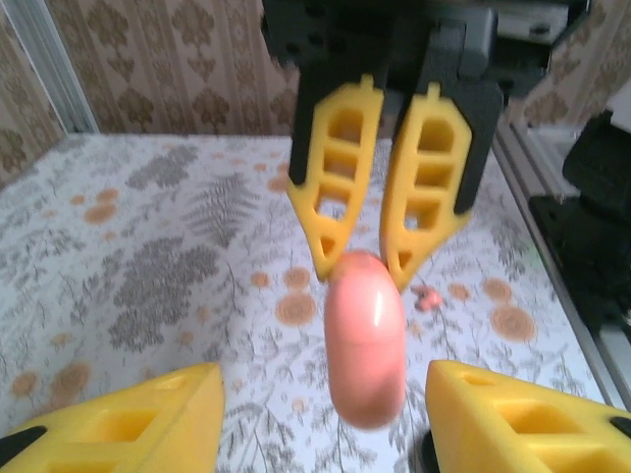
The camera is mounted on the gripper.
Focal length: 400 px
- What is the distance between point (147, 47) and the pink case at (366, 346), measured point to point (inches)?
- Estimated: 27.6 in.
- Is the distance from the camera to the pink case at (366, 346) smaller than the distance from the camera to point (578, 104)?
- Yep
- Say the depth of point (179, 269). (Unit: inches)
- About 17.1 in.
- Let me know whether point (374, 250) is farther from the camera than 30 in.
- Nope
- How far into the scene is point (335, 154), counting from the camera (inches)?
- Maybe 4.9 in.
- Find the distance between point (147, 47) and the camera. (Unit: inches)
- 25.3 in from the camera.
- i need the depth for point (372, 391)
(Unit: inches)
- About 3.9 in from the camera.
